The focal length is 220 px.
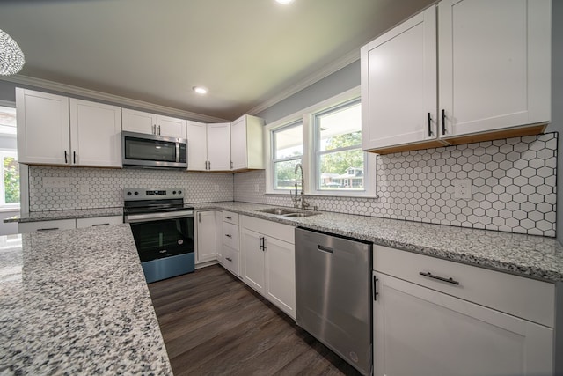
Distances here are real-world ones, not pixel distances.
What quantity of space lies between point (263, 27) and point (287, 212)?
1.86 meters

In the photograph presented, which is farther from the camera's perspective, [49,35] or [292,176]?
[292,176]

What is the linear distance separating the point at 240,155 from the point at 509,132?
9.16ft

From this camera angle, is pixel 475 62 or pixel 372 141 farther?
pixel 372 141

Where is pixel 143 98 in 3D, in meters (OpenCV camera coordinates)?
(-1.93, -1.26, 3.03)

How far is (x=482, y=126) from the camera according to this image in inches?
45.0

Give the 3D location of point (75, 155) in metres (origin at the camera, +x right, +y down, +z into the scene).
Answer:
(-2.40, -0.38, 2.50)

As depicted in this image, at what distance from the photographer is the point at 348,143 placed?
2.20 meters

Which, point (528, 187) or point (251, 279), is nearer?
point (528, 187)

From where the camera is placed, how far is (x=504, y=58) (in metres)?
1.07

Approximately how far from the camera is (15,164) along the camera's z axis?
4840 millimetres

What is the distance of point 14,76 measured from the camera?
237 cm

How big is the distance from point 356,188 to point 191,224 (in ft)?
7.33

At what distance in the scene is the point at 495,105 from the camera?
110 cm

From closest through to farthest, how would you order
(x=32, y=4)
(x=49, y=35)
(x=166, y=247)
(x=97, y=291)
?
(x=97, y=291) → (x=32, y=4) → (x=49, y=35) → (x=166, y=247)

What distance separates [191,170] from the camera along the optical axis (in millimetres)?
3395

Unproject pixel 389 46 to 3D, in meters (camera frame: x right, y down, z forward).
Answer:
(0.74, -0.97, 1.48)

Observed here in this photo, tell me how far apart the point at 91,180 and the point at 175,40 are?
7.11 ft

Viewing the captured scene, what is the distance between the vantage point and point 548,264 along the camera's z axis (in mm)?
810

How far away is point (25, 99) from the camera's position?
2.28 meters

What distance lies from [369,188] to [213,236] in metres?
2.34

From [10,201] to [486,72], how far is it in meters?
7.83

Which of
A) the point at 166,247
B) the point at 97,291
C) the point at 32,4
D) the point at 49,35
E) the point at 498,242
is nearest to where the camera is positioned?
the point at 97,291
